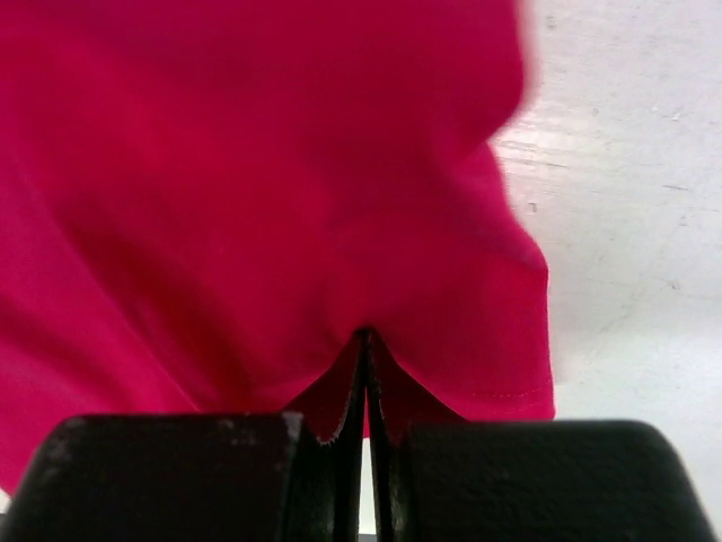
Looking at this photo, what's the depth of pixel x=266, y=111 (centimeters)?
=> 10.8
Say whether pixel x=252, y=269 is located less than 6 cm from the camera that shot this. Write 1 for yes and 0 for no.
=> 0
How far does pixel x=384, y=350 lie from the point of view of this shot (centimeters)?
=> 12.8
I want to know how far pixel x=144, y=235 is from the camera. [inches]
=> 5.0
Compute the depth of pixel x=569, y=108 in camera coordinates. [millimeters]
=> 106
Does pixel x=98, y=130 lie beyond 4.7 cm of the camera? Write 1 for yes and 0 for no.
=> 1
